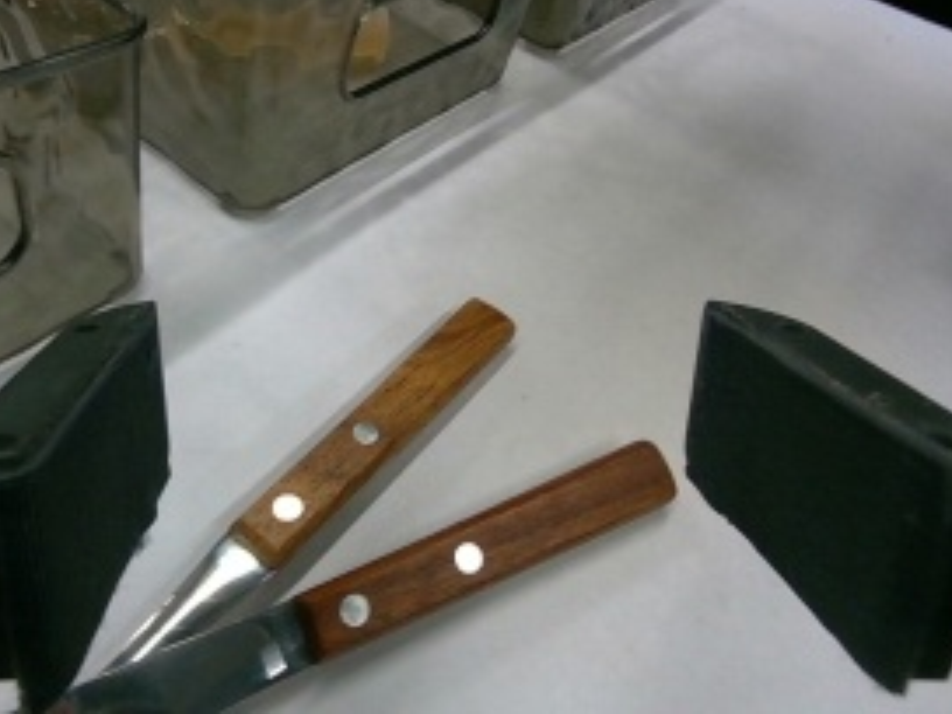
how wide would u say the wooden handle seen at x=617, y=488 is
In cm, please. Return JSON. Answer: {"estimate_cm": 1.3}
